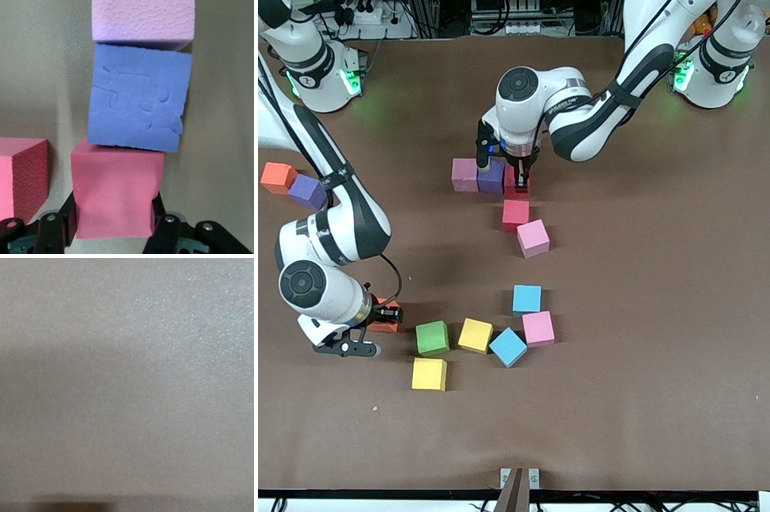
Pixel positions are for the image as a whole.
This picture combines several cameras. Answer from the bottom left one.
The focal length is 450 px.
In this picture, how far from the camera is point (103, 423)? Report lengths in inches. 7.4
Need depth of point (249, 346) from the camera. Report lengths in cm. 19.0
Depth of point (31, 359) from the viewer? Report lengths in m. 0.184
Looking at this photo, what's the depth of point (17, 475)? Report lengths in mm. 187
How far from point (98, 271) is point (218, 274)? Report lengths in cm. 4.8
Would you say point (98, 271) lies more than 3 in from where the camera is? Yep
